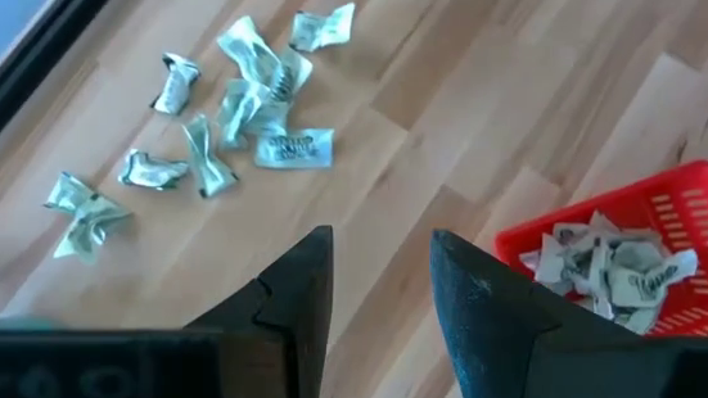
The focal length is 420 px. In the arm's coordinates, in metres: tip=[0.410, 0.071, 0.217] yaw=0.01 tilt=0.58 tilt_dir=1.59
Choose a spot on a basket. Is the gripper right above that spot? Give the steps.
Basket: at (655, 200)
Going straight down, the gripper lands at: (366, 266)
Offset right in the image ≈ 0.214 m
Offset up in the image ≈ 0.045 m
Image right, in the arm's axes = (cos(yaw), sin(yaw)) = (cos(0.01), sin(0.01)) = (1.000, 0.010)
Image up, in the arm's axes = (-sin(yaw), cos(yaw)) = (-0.010, 1.000)
Move = offset right × image right + offset up × image up = 0.214 × (1.000, 0.010) + 0.045 × (-0.010, 1.000) = (0.214, 0.047) m
New position = tip + move = (0.410, 0.071) + (0.214, 0.047) = (0.624, 0.118) m
Length of the move = √(0.214² + 0.047²) = 0.219 m
Lined up (within 0.02 m)? 0.219 ≥ 0.02, so no
